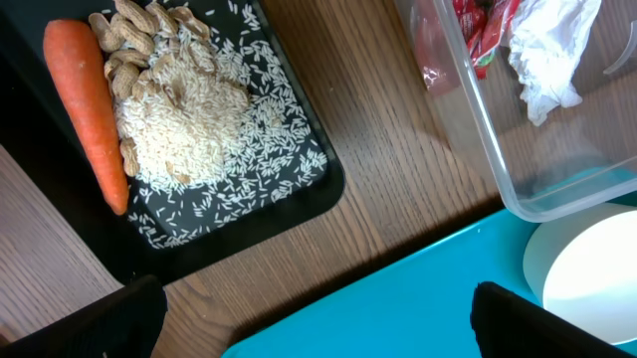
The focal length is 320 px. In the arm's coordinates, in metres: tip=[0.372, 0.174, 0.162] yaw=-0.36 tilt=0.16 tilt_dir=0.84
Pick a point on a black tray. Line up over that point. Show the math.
Black tray: pixel (38, 138)
Spot straight below the gripper: (306, 159)
Gap right in the picture ≈ -0.187 m
Gap up in the picture ≈ 0.018 m
Picture right, in the arm's axes = (cos(yaw), sin(yaw)) = (cos(-0.36), sin(-0.36)) = (0.936, -0.352)
Picture up, in the arm's axes = (-sin(yaw), cos(yaw)) = (0.352, 0.936)
Move = gap right * picture right + gap up * picture up = -0.187 * (0.936, -0.352) + 0.018 * (0.352, 0.936) = (-0.169, 0.083) m
Target = tip + move = (0.372, 0.174) + (-0.169, 0.083) = (0.203, 0.257) m
Distance to move = sqrt((-0.169)^2 + 0.083^2) = 0.188 m
Lined up to begin with (within 0.02 m)? 0.188 >= 0.02, so no
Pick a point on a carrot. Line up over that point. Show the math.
Carrot: pixel (72, 48)
Spot straight below the gripper: (306, 159)
Gap right in the picture ≈ -0.144 m
Gap up in the picture ≈ 0.077 m
Picture right, in the arm's axes = (cos(yaw), sin(yaw)) = (cos(-0.36), sin(-0.36)) = (0.936, -0.352)
Picture up, in the arm's axes = (-sin(yaw), cos(yaw)) = (0.352, 0.936)
Move = gap right * picture right + gap up * picture up = -0.144 * (0.936, -0.352) + 0.077 * (0.352, 0.936) = (-0.108, 0.123) m
Target = tip + move = (0.372, 0.174) + (-0.108, 0.123) = (0.264, 0.297) m
Distance to move = sqrt((-0.108)^2 + 0.123^2) = 0.164 m
Lined up to begin with (within 0.02 m)? 0.164 >= 0.02, so no
